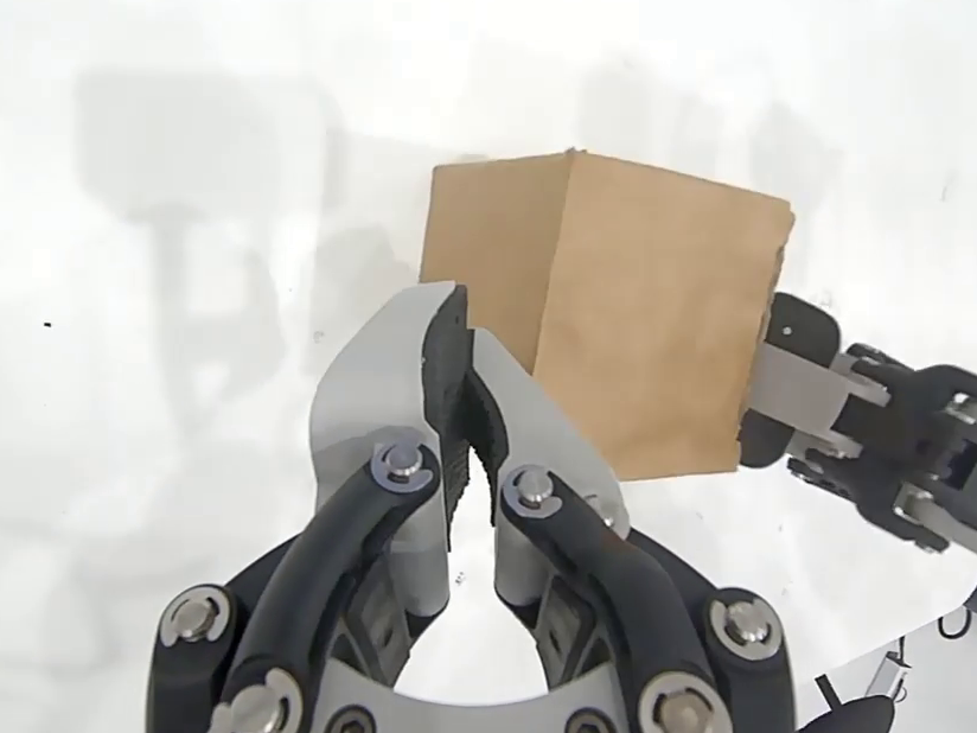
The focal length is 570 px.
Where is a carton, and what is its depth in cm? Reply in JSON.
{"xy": [642, 313], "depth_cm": 14.6}
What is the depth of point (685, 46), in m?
0.231
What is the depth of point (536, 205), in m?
0.140
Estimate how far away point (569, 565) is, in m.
0.077
